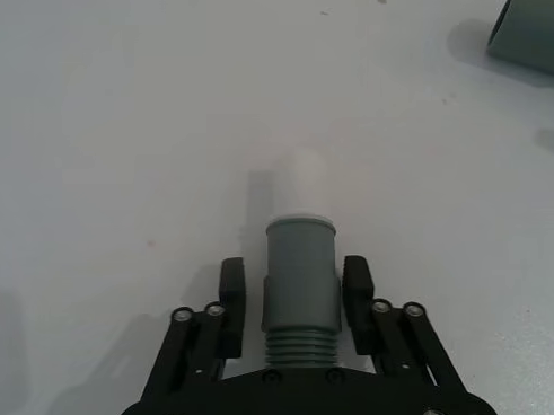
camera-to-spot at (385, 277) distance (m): 0.163
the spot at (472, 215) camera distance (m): 0.175
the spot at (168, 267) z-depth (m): 0.172
